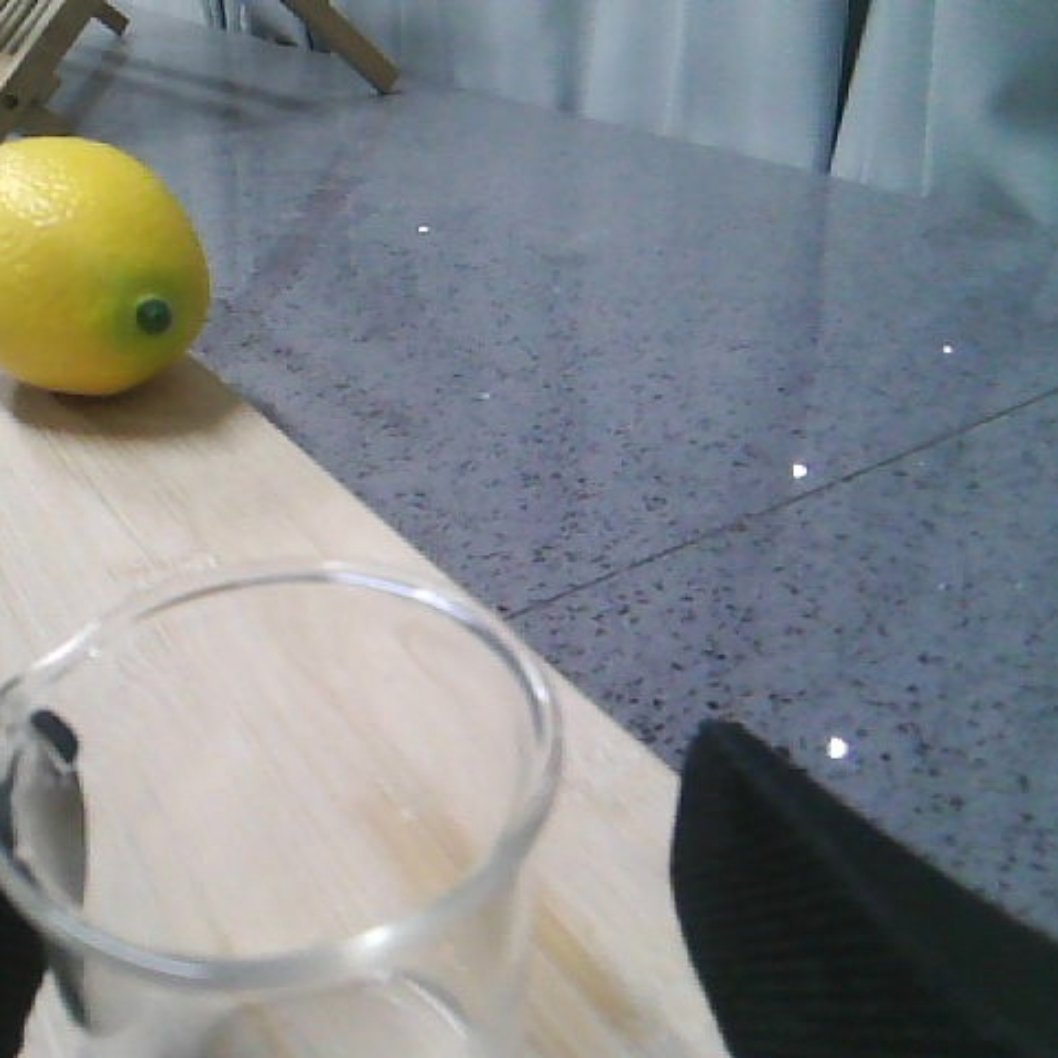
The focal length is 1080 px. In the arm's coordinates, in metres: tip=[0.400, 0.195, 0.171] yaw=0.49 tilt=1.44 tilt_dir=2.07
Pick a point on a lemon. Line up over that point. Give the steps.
Lemon: pixel (62, 254)
Spot straight below the gripper: (411, 1014)
Offset right in the image ~ -0.074 m
Offset up in the image ~ 0.162 m
Image right, in the arm's axes = (cos(yaw), sin(yaw)) = (cos(0.49), sin(0.49)) = (0.882, 0.471)
Image up, in the arm's axes = (-sin(yaw), cos(yaw)) = (-0.471, 0.882)
Move = offset right * image right + offset up * image up = -0.074 * (0.882, 0.471) + 0.162 * (-0.471, 0.882) = (-0.142, 0.108) m
Goal = tip + move = (0.400, 0.195) + (-0.142, 0.108) = (0.258, 0.303) m
Length of the move = sqrt((-0.142)**2 + 0.108**2) = 0.178 m
Lined up before moving (within 0.02 m)? 0.178 >= 0.02, so no
